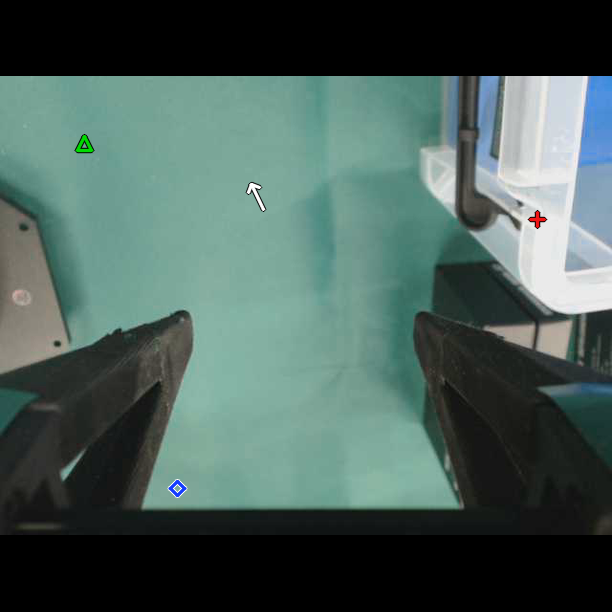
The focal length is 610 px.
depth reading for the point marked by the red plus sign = 241 mm
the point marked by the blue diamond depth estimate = 485 mm
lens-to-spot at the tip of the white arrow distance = 382 mm
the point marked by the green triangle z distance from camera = 357 mm
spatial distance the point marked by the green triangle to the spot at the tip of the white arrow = 101 mm
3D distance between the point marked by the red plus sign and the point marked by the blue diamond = 359 mm
